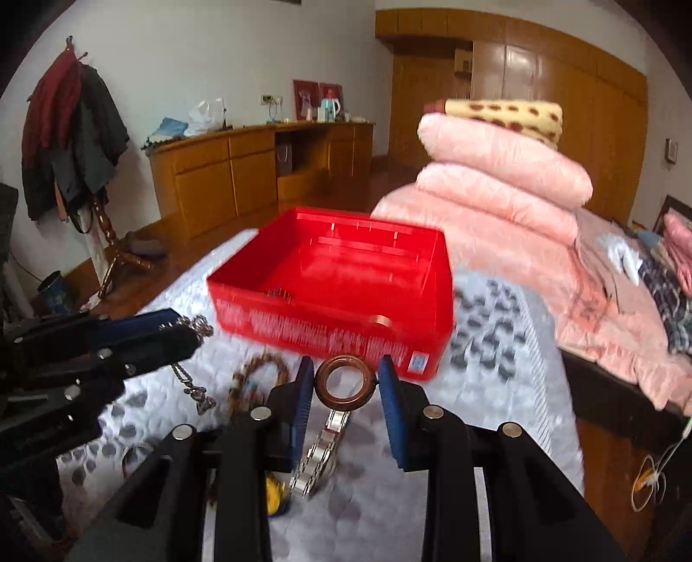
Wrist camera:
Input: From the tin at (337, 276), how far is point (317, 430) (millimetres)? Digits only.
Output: 225
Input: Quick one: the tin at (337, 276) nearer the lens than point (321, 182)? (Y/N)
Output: Y
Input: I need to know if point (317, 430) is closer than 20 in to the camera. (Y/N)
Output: Y
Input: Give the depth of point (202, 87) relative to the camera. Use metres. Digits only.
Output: 1.260
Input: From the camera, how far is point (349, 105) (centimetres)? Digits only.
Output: 259.8
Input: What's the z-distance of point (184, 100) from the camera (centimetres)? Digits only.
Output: 121.9
